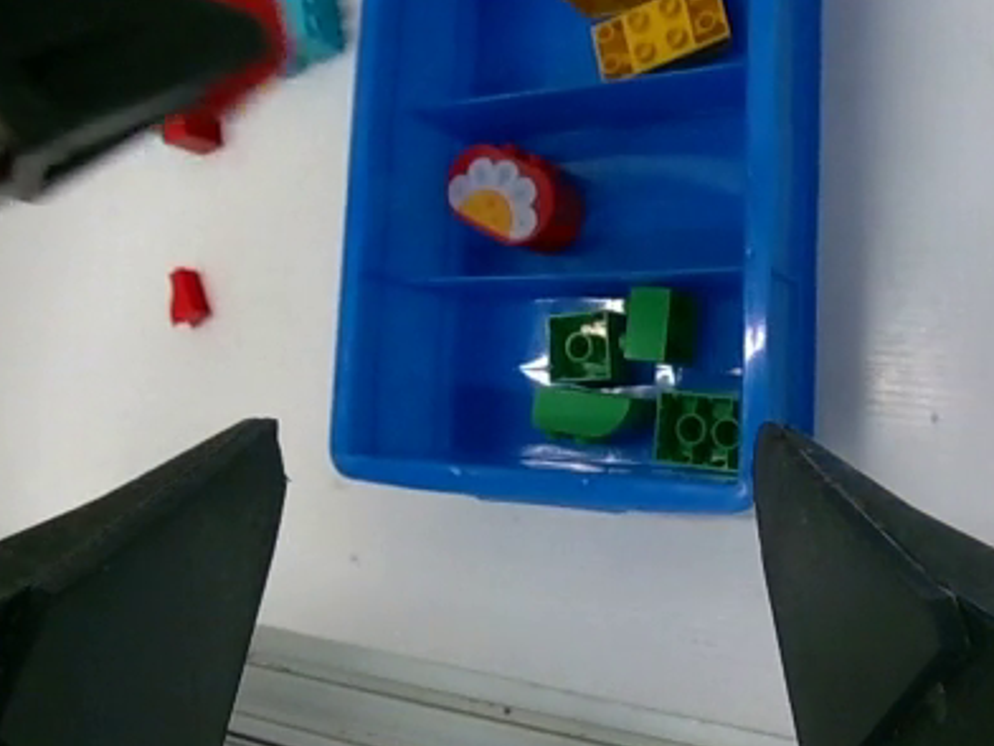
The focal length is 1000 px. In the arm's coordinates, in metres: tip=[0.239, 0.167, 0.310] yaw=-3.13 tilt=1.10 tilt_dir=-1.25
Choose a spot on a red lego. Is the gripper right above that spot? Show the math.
Red lego: at (510, 194)
Going straight down, the gripper lands at: (913, 461)
Gap right in the image ≈ -0.167 m
Gap up in the image ≈ 0.123 m
Image right, in the arm's axes = (cos(yaw), sin(yaw)) = (cos(-3.13), sin(-3.13)) = (-1.000, -0.012)
Image up, in the arm's axes = (-sin(yaw), cos(yaw)) = (0.012, -1.000)
Move = gap right × image right + gap up × image up = -0.167 × (-1.000, -0.012) + 0.123 × (0.012, -1.000) = (0.168, -0.121) m
New position = tip + move = (0.239, 0.167) + (0.168, -0.121) = (0.407, 0.046) m
Distance to move = √(0.168² + (-0.121)²) = 0.207 m
Lined up (within 0.02 m)? 0.207 ≥ 0.02, so no
